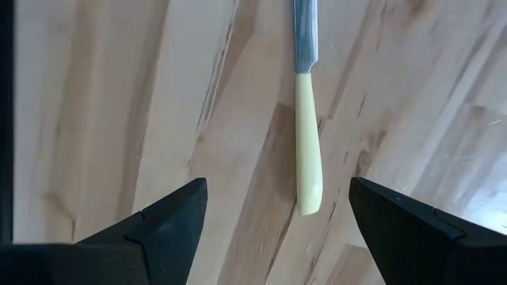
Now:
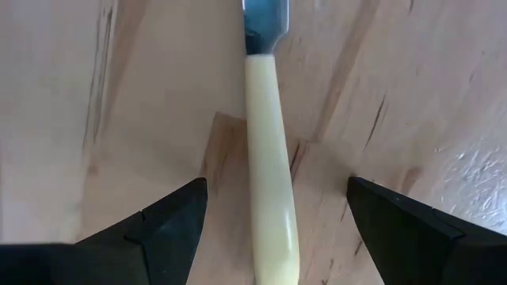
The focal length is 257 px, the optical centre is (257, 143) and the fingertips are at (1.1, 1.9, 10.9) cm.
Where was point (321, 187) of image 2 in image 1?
[334, 143]
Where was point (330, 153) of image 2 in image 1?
[338, 124]
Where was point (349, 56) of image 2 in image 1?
[347, 72]
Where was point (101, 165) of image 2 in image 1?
[207, 137]
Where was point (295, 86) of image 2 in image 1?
[320, 88]
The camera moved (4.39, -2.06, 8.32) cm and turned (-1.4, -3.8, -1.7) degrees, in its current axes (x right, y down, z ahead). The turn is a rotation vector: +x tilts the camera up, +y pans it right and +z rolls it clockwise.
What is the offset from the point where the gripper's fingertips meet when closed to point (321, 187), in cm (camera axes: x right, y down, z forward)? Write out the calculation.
In image 1: (334, 143)
Lens distortion: small
Without the rotation = (334, 143) rotated by (1.4, 3.8, 1.7) degrees = (353, 139)
Shift in y = 139 − 187 = -48 px
Pixels from centre = 139 − 143 = -4 px
Depth = (focal length × move down − pixels from centre × move ahead) / shift = (257 × (-2.06) − (-4) × 8.32) / (-48) = (-529.42 − (-33.28)) / (-48) = -496.14 / (-48) = 10.3 cm
Right of the camera = (x − centre x) × depth / focal length = (321 − 257) × 10.3 / 257 = 2.6 cm
Down from the camera = (y − centre y) × depth / focal length = (187 − 143) × 10.3 / 257 = 1.8 cm
Offset = (right, down, depth) − fingertips = (2.6, 1.8, 10.3) − (1.1, 1.9, 10.9) = (1.5, -0.1, -0.6) cm
Between the fingers? yes
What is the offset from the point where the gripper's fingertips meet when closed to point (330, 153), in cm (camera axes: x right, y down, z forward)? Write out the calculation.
In image 1: (338, 124)
Lens distortion: small
Without the rotation = (338, 124) rotated by (1.4, 3.8, 1.7) degrees = (358, 120)
Shift in y = 120 − 153 = -33 px
Pixels from centre = 120 − 143 = -23 px
Depth = (focal length × move down − pixels from centre × move ahead) / shift = (257 × (-2.06) − (-23) × 8.32) / (-33) = (-529.42 − (-191.36)) / (-33) = -338.06 / (-33) = 10.2 cm
Right of the camera = (x − centre x) × depth / focal length = (330 − 257) × 10.2 / 257 = 2.9 cm
Down from the camera = (y − centre y) × depth / focal length = (153 − 143) × 10.2 / 257 = 0.4 cm
Offset = (right, down, depth) − fingertips = (2.9, 0.4, 10.2) − (1.1, 1.9, 10.9) = (1.8, -1.5, -0.7) cm
Between the fingers? maybe
